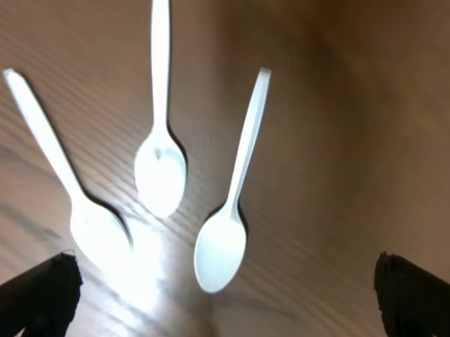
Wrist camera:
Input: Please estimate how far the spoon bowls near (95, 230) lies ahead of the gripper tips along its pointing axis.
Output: 13.5 cm forward.
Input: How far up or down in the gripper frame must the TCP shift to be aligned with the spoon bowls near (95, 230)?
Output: 9.4 cm down.
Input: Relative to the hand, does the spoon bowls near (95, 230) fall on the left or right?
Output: Left.
